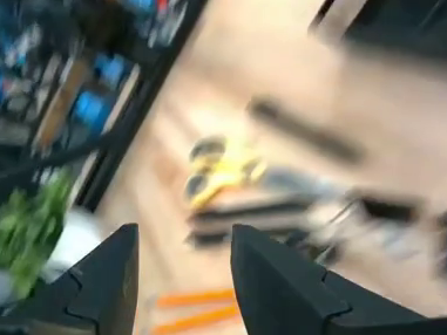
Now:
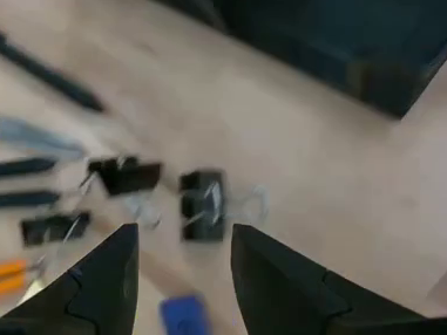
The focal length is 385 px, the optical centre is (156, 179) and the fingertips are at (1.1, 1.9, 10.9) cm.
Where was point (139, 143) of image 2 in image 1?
[398, 186]
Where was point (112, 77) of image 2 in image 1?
[375, 134]
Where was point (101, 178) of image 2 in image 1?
[356, 216]
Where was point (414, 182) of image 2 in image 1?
out of view
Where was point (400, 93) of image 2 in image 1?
out of view
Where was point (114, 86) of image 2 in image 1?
[377, 141]
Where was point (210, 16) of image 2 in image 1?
out of view
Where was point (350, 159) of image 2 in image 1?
out of view
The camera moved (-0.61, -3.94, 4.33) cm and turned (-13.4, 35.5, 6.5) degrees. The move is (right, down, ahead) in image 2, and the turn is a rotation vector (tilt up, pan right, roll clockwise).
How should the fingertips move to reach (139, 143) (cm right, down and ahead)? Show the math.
In image 1: (398, 186)
Lens distortion: small
With the camera's turn undone = (398, 186) rotated by (13.4, -35.5, -6.5) degrees = (130, 87)
Shift in y = 87 − 143 = -56 px
Pixels from centre = 87 − 179 = -92 px
Depth = (focal length × move down − pixels from centre × move ahead) / shift = (385 × (-3.94) − (-92) × 4.33) / (-56) = (-1516.9 − (-398.36)) / (-56) = -1118.54 / (-56) = 20.0 cm
Right of the camera = (x − centre x) × depth / focal length = (139 − 156) × 20.0 / 385 = -0.9 cm
Down from the camera = (y − centre y) × depth / focal length = (143 − 179) × 20.0 / 385 = -1.9 cm
From the fingertips = (right, down, depth) − fingertips = (-0.9, -1.9, 20.0) − (1.1, 1.9, 10.9) = (-2.0, -3.8, 9.1) cm
Between the fingers? no
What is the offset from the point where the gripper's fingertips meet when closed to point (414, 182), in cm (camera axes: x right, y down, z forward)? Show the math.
In image 1: out of view, so can't triangulate
Depth ≈ 14.6 cm
Right of the camera = (x − centre x) × depth / focal length = (414 − 156) × 14.6 / 385 = 9.8 cm
Down from the camera = (y − centre y) × depth / focal length = (182 − 179) × 14.6 / 385 = 0.1 cm
From the fingertips = (right, down, depth) − fingertips = (9.8, 0.1, 14.6) − (1.1, 1.9, 10.9) = (8.7, -1.8, 3.7) cm
Between the fingers? no
